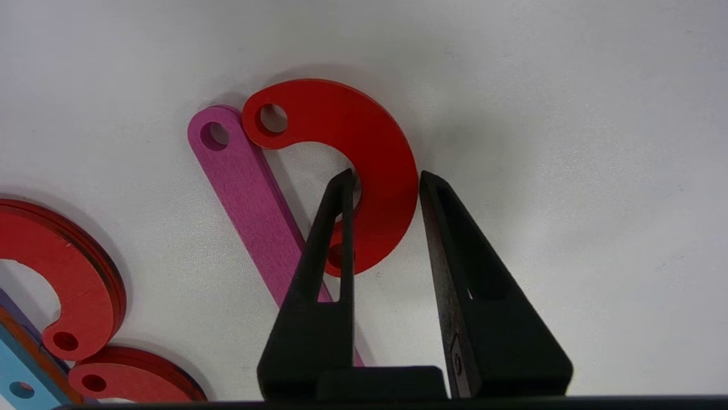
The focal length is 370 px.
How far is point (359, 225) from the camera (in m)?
0.110
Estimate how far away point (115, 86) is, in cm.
10.0
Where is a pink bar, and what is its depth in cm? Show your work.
Pixel: (244, 193)
Edge pixels: (228, 216), (279, 188)
Size in pixels = sqrt((279 - 228)^2 + (216 - 188)^2) = 58 px
Physical size ≈ 1.8 cm
Distance from the camera = focal length * physical size / size in pixels = 370 * 1.8 / 58 = 11.5 cm
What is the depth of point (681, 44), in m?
0.091
